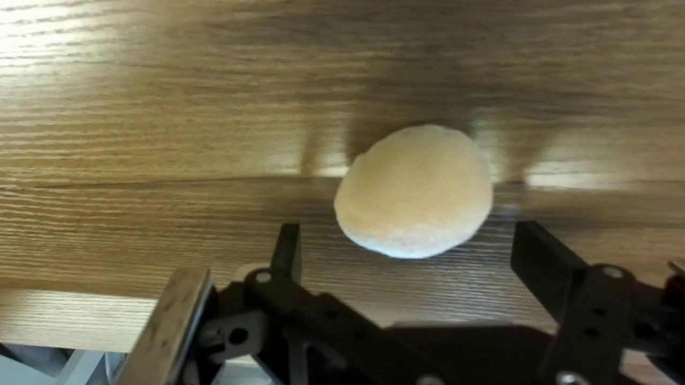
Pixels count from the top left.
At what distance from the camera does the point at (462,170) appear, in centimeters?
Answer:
approximately 12.0 cm
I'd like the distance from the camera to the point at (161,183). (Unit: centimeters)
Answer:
approximately 16.6 cm
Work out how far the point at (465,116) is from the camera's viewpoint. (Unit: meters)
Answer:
approximately 0.129 m
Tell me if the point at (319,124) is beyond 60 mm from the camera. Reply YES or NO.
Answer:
YES
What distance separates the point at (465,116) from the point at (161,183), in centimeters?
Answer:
approximately 12.4 cm
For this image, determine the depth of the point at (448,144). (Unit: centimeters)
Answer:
approximately 12.2 cm
